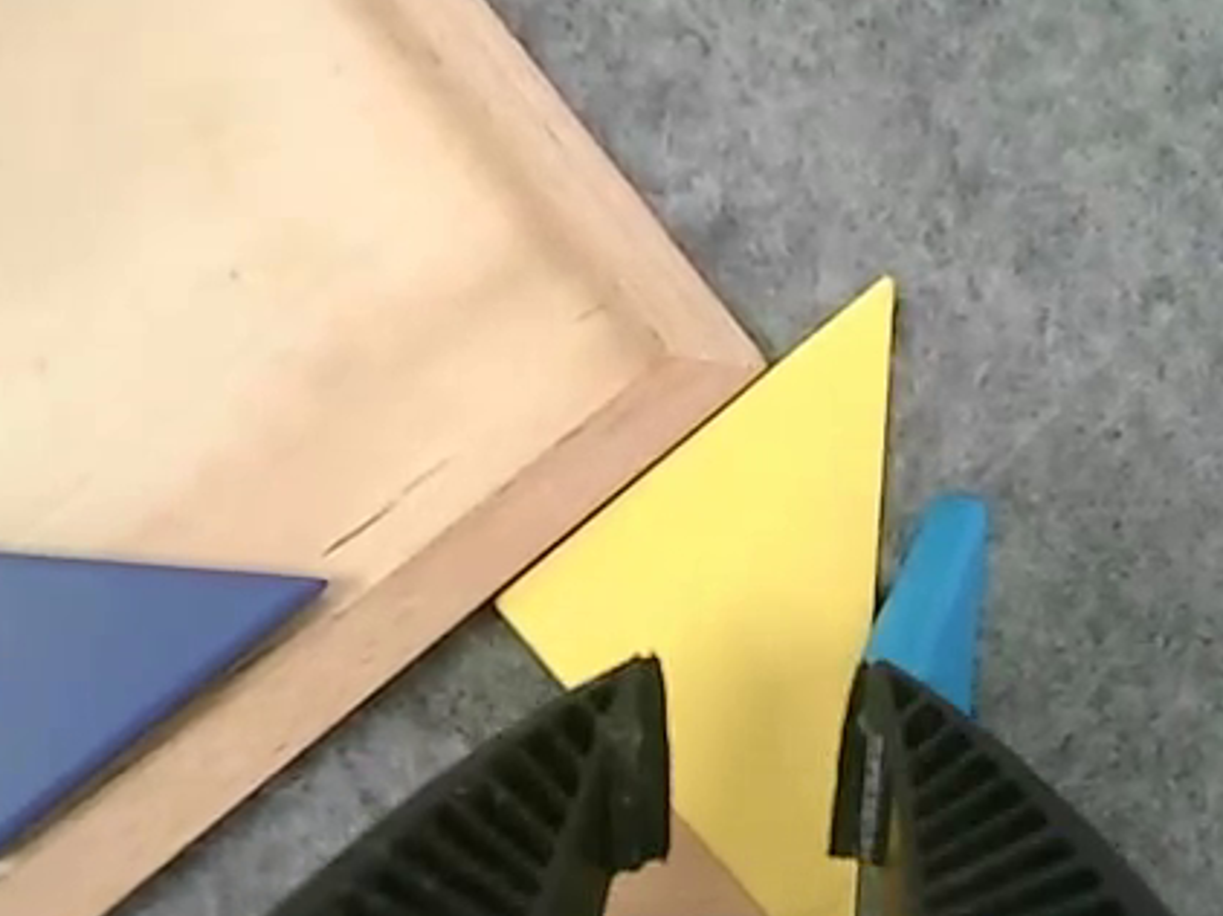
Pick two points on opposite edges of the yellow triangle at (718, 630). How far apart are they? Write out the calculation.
Physical span ≈ 4.7 cm
Edges: (505, 617), (863, 640)
Span in pixels = √((863 - 505)² + (640 - 617)²) = 359 px
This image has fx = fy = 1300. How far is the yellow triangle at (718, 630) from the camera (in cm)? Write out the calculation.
Depth = focal length × physical span / span in pixels = 1300 × 4.7 / 359 = 17.0 cm
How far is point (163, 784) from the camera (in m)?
0.15
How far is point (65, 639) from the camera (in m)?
0.14
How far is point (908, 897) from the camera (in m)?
0.10
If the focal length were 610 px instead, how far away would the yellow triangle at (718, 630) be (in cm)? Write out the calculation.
Depth = focal length × physical span / span in pixels = 610 × 4.7 / 359 = 8.0 cm
